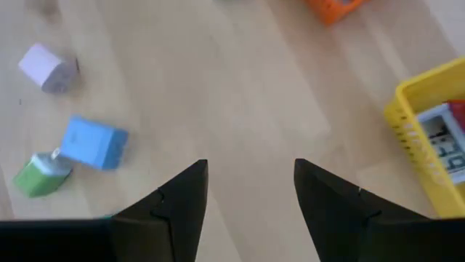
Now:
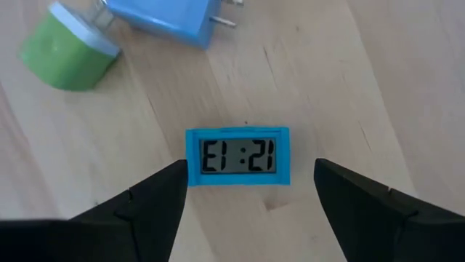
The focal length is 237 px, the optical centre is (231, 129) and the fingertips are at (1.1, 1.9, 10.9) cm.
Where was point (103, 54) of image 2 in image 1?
[58, 176]
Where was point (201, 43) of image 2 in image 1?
[108, 167]
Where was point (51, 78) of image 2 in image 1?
[28, 194]
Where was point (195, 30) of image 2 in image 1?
[101, 163]
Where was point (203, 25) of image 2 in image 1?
[107, 159]
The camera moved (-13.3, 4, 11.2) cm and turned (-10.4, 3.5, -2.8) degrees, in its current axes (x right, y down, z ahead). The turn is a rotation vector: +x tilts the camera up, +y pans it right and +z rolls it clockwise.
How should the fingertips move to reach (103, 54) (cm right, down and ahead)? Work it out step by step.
In image 1: (58, 176)
Lens distortion: small
Without the rotation = (58, 176) rotated by (10.4, -3.5, 2.8) degrees = (37, 125)
Shift in y = 125 − 54 = 71 px
Pixels from centre = 125 − 129 = -4 px
Depth = (focal length × move down − pixels from centre × move ahead) ÷ shift = (237 × 4 − (-4) × 11.2) ÷ 71 = (948 − (-44.8)) ÷ 71 = 992.8 ÷ 71 = 14.0 cm
Right of the camera = (x − centre x) × depth ÷ focal length = (103 − 231) × 14.0 ÷ 237 = -7.6 cm
Down from the camera = (y − centre y) × depth ÷ focal length = (54 − 129) × 14.0 ÷ 237 = -4.4 cm
From the fingertips = (right, down, depth) − fingertips = (-7.6, -4.4, 14.0) − (1.1, 1.9, 10.9) = (-8.7, -6.3, 3.1) cm
If I closed now, would that point be between the fingertips? no
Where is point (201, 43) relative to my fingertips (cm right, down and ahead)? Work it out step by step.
In image 1: (108, 167)
Lens distortion: small
Without the rotation = (108, 167) rotated by (10.4, -3.5, 2.8) degrees = (90, 118)
Shift in x = 90 − 201 = -111 px
Pixels from centre = 90 − 231 = -141 px
Depth = (focal length × move right − pixels from centre × move ahead) ÷ shift = (237 × (-13.3) − (-141) × 11.2) ÷ (-111) = (-3152.1 − (-1579.2)) ÷ (-111) = -1572.9 ÷ (-111) = 14.2 cm
Right of the camera = (x − centre x) × depth ÷ focal length = (201 − 231) × 14.2 ÷ 237 = -1.8 cm
Down from the camera = (y − centre y) × depth ÷ focal length = (43 − 129) × 14.2 ÷ 237 = -5.2 cm
From the fingertips = (right, down, depth) − fingertips = (-1.8, -5.2, 14.2) − (1.1, 1.9, 10.9) = (-2.9, -7.1, 3.3) cm
If I closed now, would that point be between the fingertips? no
